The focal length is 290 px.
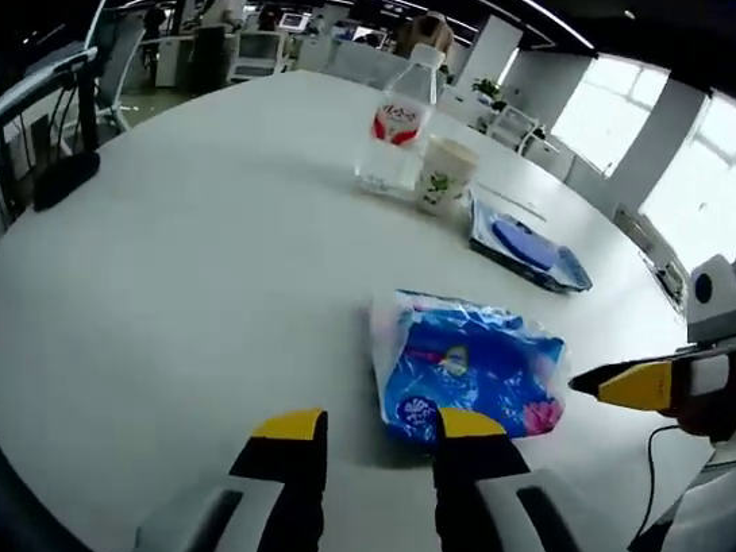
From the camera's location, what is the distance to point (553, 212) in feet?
1.83

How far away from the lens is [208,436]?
4.44 inches

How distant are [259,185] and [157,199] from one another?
0.11m

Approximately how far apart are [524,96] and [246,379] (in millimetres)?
6305

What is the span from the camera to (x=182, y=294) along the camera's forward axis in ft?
0.53

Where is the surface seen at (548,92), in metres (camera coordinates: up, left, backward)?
(3.246, -3.084, -3.451)

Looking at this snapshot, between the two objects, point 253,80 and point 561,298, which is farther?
point 253,80

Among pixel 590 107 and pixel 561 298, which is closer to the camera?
pixel 561 298

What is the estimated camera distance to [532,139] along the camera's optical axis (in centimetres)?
265.7

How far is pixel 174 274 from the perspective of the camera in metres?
0.17

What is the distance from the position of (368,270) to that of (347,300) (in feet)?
0.12

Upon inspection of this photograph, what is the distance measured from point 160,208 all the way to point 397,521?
0.29 meters

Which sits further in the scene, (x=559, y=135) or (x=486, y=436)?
(x=559, y=135)

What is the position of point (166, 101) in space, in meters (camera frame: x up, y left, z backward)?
(1.992, 2.305, -2.178)

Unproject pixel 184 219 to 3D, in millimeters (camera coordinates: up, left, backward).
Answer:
(49, 157, -204)

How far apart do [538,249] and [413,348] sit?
11.86 inches

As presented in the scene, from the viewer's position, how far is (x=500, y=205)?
436mm

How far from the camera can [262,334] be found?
0.16 meters

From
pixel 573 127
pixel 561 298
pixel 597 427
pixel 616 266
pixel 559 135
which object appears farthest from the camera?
pixel 559 135

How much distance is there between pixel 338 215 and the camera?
267 mm

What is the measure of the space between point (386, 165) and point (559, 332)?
0.26 m

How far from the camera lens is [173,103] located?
2170mm

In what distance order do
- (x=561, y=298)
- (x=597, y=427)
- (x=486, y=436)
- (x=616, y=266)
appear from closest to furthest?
1. (x=486, y=436)
2. (x=597, y=427)
3. (x=561, y=298)
4. (x=616, y=266)
